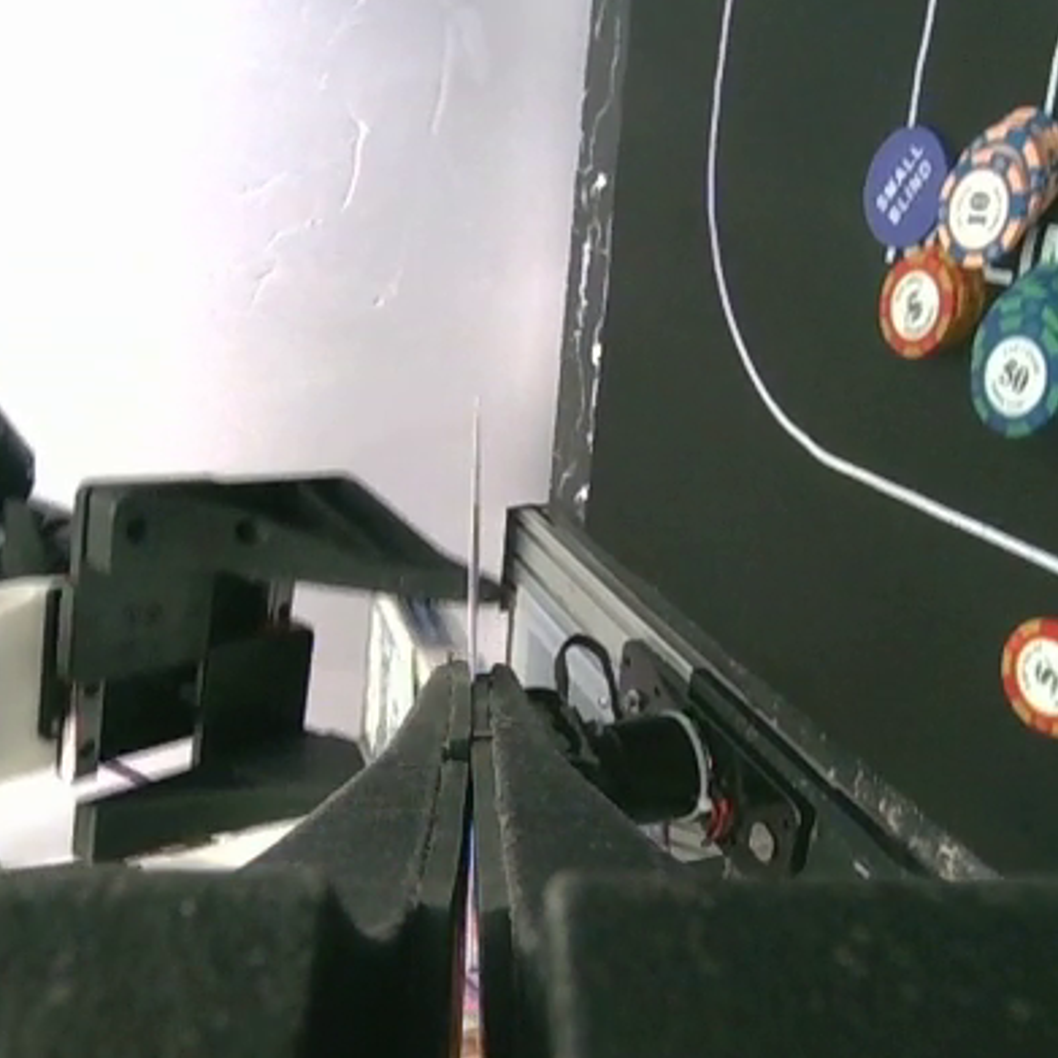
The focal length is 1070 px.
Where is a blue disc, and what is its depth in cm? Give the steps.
Position in the image: (907, 188)
Opposite edges: (889, 248), (920, 125)
Span in pixels = √((920 - 889)² + (248 - 125)²) = 127 px
True span ≈ 4.9 cm
Depth = focal length · true span / span in pixels = 1070 · 4.9 / 127 = 41.3 cm
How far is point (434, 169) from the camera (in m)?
0.748
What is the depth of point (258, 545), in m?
0.319
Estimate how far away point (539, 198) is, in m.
0.777
